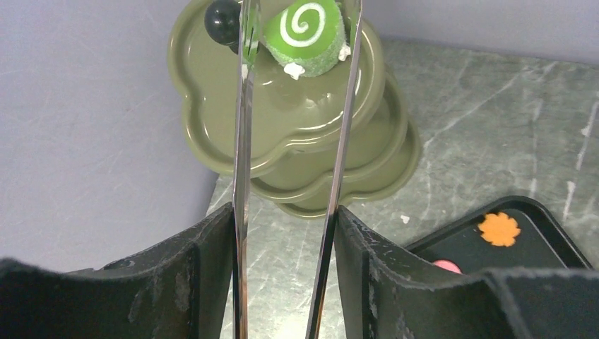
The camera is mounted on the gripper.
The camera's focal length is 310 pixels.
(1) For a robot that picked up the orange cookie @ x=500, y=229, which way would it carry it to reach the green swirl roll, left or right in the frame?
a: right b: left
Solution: b
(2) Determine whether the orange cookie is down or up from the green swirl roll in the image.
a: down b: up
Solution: a
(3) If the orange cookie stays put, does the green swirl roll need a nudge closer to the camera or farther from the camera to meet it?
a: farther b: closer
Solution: a
